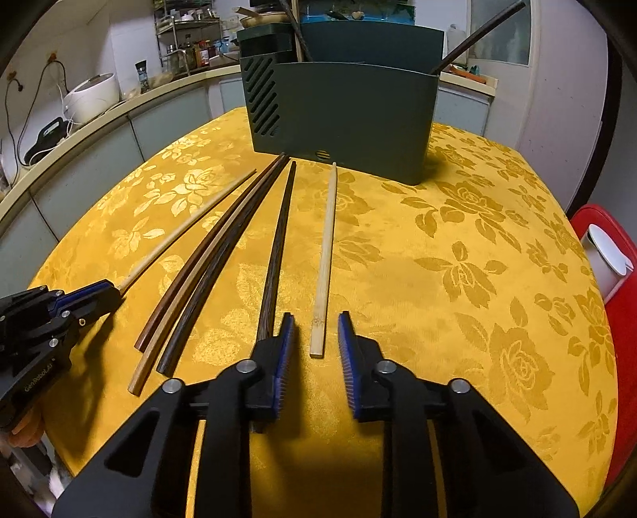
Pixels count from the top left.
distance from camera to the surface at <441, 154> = 28.0cm.
